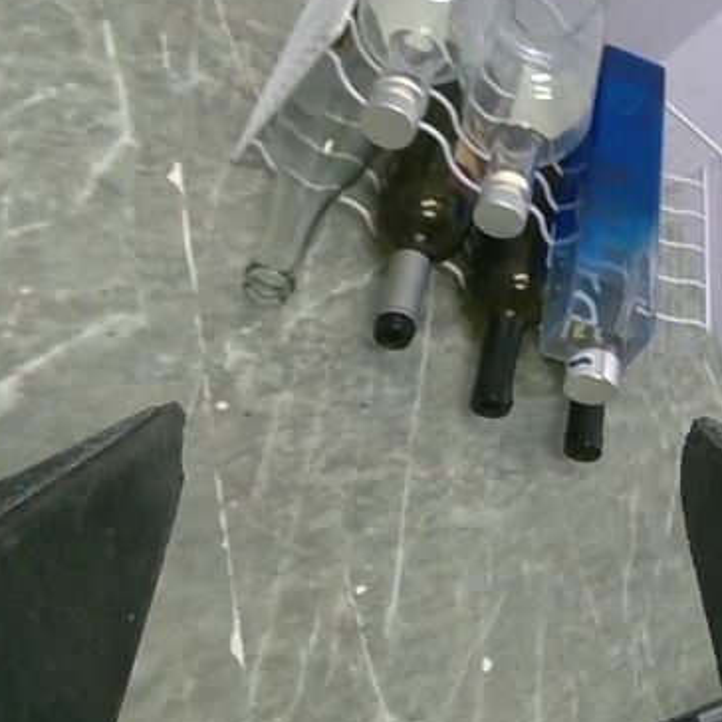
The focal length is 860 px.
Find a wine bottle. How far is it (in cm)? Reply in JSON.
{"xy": [423, 211], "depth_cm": 61.9}
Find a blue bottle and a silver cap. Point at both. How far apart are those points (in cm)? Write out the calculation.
Blue bottle: pixel (600, 302), depth ≈ 57.0 cm
Silver cap: pixel (395, 108), depth ≈ 48.9 cm
Offset across the image ≈ 16.9 cm
Depth offset = 57.0 − 48.9 = 8.1 cm
Total distance = √(offset across the image² + depth offset²) = √(16.9² + 8.1²) = 18.7 cm
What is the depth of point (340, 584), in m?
0.526
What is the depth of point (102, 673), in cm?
11.7
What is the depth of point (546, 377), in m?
0.729
